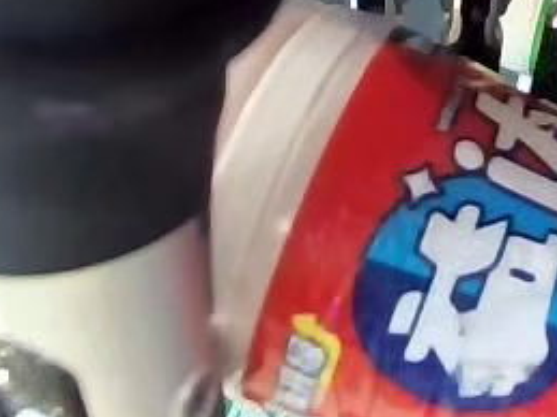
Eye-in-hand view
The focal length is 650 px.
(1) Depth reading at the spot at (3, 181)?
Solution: Roughly 58 mm.
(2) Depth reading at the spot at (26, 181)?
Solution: Roughly 58 mm.
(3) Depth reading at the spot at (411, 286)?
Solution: Roughly 81 mm.
